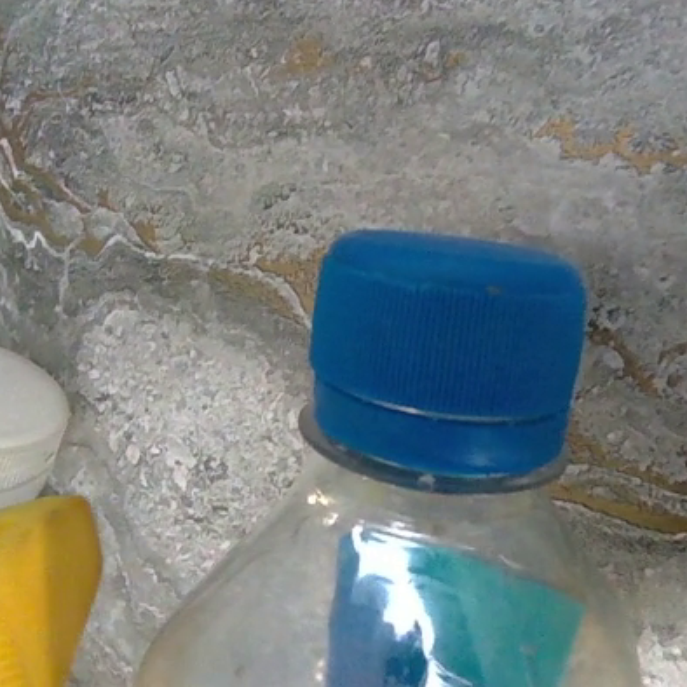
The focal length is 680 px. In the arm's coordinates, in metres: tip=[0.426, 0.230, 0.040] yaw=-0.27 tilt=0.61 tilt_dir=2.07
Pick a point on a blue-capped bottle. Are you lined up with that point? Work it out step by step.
Blue-capped bottle: pixel (419, 564)
Going straight down, the gripper lands at: (407, 527)
Offset right in the picture ≈ 0.013 m
Offset up in the picture ≈ 0.007 m, ignoring height (the point only appears below the landing spot because of the viewpoint)
Picture right, in the arm's axes = (cos(yaw), sin(yaw)) = (cos(-0.27), sin(-0.27)) = (0.964, -0.267)
Picture up, in the arm's axes = (-sin(yaw), cos(yaw)) = (0.267, 0.964)
Move = offset right · picture right + offset up · picture up = 0.013 · (0.964, -0.267) + 0.007 · (0.267, 0.964) = (0.014, 0.003) m
Goal = tip + move = (0.426, 0.230) + (0.014, 0.003) = (0.440, 0.233) m
Distance to move = √(0.014² + 0.003²) = 0.014 m
Lined up (within 0.02 m)? 0.014 < 0.02, so yes
